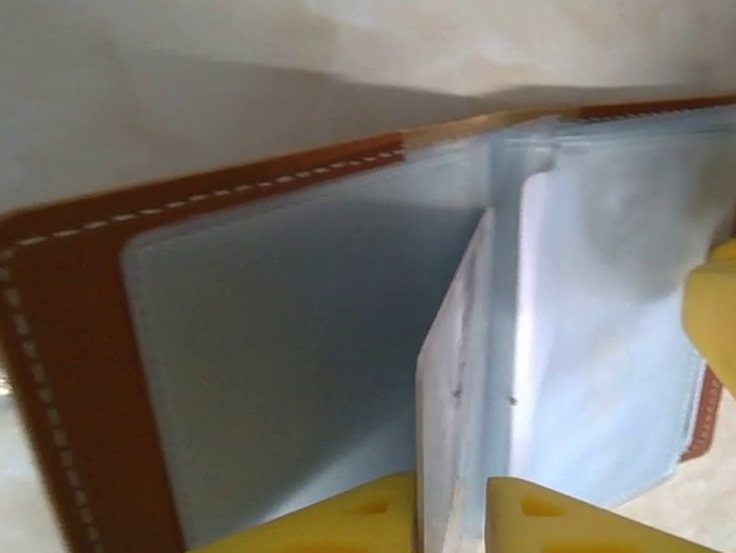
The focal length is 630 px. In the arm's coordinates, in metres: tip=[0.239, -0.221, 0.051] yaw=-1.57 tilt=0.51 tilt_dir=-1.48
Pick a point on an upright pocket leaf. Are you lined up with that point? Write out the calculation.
Upright pocket leaf: at (462, 336)
Spot straight below the gripper: (373, 395)
Offset right in the image ≈ 0.017 m
Offset up in the image ≈ 0.011 m
Image right, in the arm's axes = (cos(yaw), sin(yaw)) = (cos(-1.57), sin(-1.57)) = (0.001, -1.000)
Image up, in the arm's axes = (-sin(yaw), cos(yaw)) = (1.000, 0.001)
Move = offset right · image right + offset up · image up = 0.017 · (0.001, -1.000) + 0.011 · (1.000, 0.001) = (0.011, -0.017) m
Target = tip + move = (0.239, -0.221) + (0.011, -0.017) = (0.250, -0.238) m
Distance to move = √(0.011² + (-0.017)²) = 0.02025 m
Lined up (within 0.02 m)? 0.02025 ≥ 0.02, so no
